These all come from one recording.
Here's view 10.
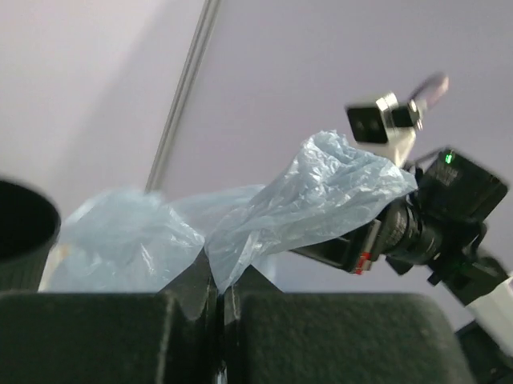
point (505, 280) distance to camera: 37.2 cm
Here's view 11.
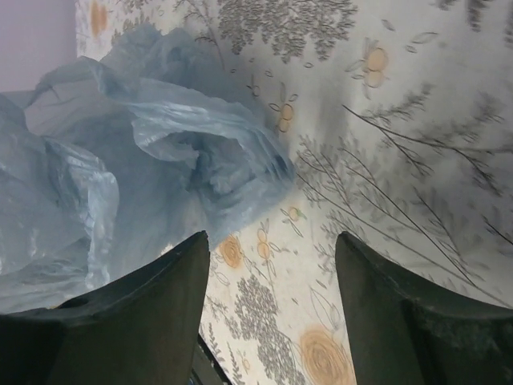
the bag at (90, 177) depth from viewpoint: 15.1 cm
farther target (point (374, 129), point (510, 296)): point (374, 129)
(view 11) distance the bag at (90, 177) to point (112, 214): 1.8 cm
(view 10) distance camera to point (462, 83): 67.9 cm
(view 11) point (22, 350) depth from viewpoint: 4.6 cm
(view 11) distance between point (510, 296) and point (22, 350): 13.9 cm
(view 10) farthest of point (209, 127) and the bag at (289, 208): point (209, 127)
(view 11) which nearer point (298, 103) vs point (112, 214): point (112, 214)
